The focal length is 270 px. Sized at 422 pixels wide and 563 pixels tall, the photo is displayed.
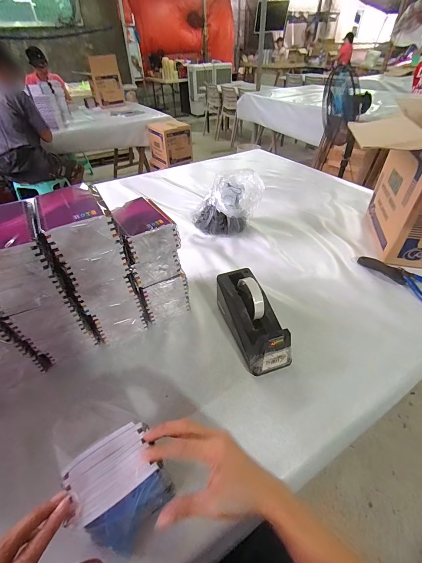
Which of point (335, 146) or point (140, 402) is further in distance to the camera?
point (335, 146)

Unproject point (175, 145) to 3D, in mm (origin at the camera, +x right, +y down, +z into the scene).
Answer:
(-283, -1086, 2135)

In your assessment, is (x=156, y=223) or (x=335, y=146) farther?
(x=335, y=146)

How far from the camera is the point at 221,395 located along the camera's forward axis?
464 millimetres

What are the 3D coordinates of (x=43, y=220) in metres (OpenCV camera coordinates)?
(-0.236, -0.086, 0.376)

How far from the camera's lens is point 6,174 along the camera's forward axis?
5.515 ft

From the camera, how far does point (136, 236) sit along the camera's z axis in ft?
1.467

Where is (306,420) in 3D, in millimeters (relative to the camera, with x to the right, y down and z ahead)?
(152, 221, 426)

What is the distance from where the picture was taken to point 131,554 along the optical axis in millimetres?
318

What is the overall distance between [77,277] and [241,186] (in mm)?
552

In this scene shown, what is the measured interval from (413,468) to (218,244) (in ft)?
3.749

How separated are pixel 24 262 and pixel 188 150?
216.9 cm

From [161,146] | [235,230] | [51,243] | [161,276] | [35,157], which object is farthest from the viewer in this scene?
[161,146]

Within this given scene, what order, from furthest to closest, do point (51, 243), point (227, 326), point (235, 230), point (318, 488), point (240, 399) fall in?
point (318, 488)
point (235, 230)
point (227, 326)
point (240, 399)
point (51, 243)

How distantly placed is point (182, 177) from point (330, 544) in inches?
53.76

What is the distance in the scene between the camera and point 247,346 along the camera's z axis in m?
0.487

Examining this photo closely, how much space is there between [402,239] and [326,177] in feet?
2.152

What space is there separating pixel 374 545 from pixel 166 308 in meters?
1.071

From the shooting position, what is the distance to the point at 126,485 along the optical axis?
26.6 cm

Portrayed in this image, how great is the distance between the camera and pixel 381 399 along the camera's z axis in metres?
0.453

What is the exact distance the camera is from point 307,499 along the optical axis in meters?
0.955

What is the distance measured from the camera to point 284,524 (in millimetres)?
265

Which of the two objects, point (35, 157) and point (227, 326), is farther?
point (35, 157)
